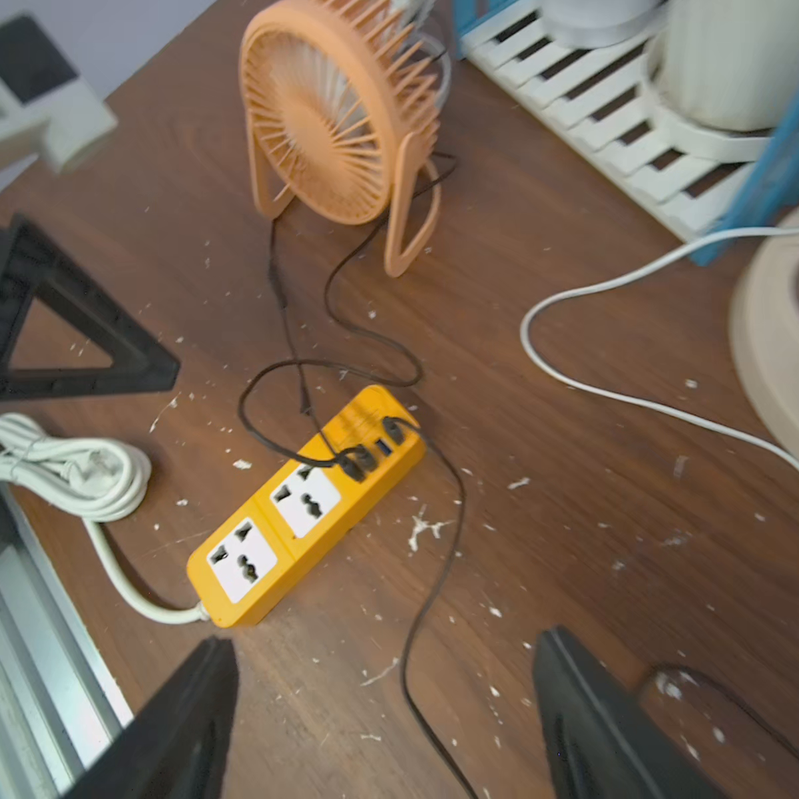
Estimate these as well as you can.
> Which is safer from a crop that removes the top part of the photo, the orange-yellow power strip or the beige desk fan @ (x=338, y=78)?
the orange-yellow power strip
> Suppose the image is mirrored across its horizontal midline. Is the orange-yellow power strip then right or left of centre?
left
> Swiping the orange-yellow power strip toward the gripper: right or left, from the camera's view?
right
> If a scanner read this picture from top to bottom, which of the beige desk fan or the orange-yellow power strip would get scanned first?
the beige desk fan
